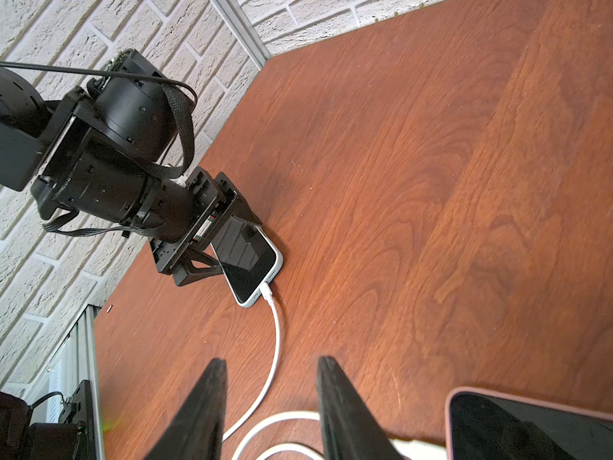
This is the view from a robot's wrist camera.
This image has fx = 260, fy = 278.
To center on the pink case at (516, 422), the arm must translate right.
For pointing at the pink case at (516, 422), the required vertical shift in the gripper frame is down.
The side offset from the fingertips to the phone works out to 32 millimeters to the left.
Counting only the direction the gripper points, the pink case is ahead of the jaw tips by 18 millimeters.
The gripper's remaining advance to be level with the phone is 193 millimeters.
